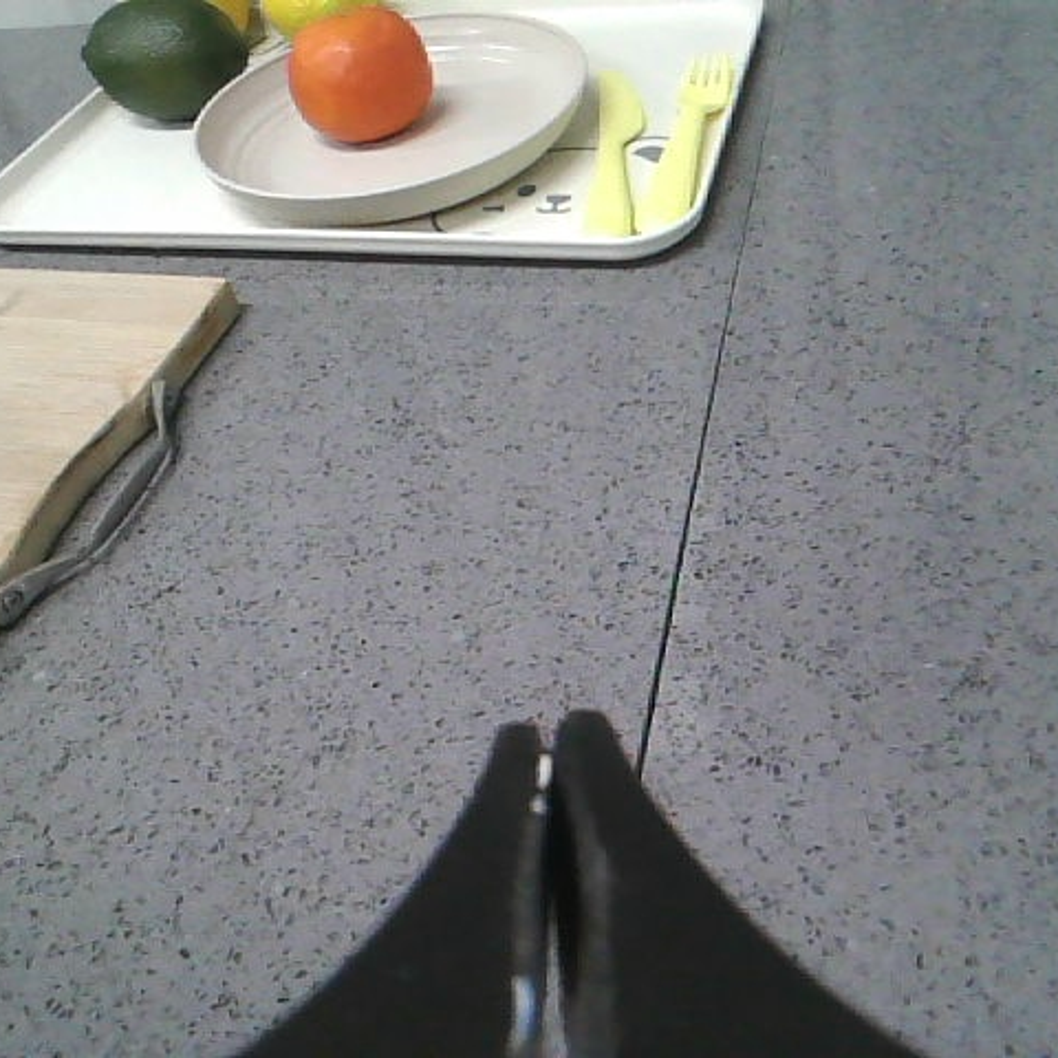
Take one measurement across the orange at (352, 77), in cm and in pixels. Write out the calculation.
True size ≈ 6.8 cm
Opposite edges: (295, 97), (426, 53)
Size in pixels = √((426 - 295)² + (97 - 53)²) = 138 px
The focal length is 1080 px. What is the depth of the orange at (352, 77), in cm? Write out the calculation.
Depth = focal length · true size / size in pixels = 1080 · 6.8 / 138 = 53.2 cm
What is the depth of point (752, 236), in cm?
46.1
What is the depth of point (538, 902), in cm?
8.0
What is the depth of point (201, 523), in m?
0.382
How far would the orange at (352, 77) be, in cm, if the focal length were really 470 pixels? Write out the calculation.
Depth = focal length · true size / size in pixels = 470 · 6.8 / 138 = 23.2 cm
